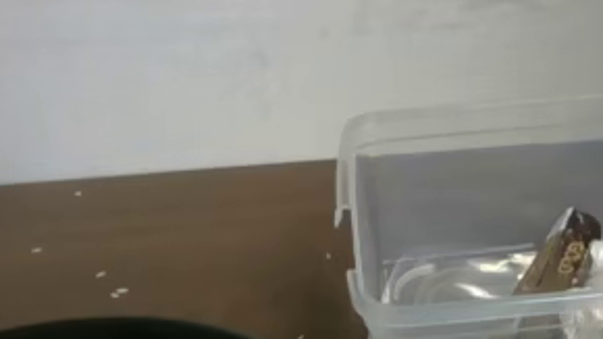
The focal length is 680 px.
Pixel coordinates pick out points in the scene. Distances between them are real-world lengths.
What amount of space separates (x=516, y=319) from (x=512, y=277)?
165 mm

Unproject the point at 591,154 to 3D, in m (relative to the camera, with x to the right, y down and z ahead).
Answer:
(0.181, -0.010, 0.400)

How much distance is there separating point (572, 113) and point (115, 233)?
0.356m

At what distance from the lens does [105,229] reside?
563 mm

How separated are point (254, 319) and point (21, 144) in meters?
0.339

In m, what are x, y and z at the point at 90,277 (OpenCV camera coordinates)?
(-0.145, 0.077, 0.498)

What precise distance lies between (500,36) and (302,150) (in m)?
0.206

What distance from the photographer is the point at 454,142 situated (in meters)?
0.396

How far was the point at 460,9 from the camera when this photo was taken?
0.577m

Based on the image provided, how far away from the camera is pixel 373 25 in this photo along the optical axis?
0.588 m

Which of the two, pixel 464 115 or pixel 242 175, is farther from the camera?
pixel 242 175

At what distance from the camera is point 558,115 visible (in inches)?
15.40

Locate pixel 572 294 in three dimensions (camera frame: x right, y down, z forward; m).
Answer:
(0.098, 0.045, 0.229)

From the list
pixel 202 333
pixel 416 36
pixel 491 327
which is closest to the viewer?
pixel 491 327

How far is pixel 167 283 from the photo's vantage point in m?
0.478

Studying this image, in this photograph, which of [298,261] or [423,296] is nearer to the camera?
[423,296]

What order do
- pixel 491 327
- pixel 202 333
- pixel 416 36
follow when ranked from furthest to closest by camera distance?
pixel 416 36 → pixel 202 333 → pixel 491 327

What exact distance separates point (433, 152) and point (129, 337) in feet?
0.672

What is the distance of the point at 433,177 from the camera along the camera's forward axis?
0.405m

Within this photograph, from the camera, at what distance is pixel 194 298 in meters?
0.457

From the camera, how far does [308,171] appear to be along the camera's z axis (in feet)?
2.022

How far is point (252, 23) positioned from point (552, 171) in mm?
299
